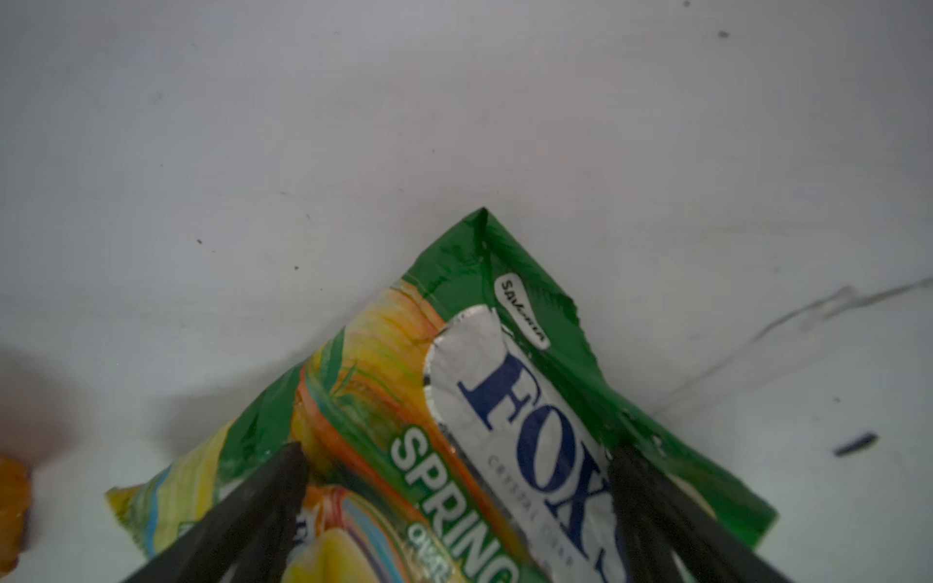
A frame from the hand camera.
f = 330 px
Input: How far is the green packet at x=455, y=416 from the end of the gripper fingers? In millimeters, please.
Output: Around 28 millimeters to the green packet at x=455, y=416.
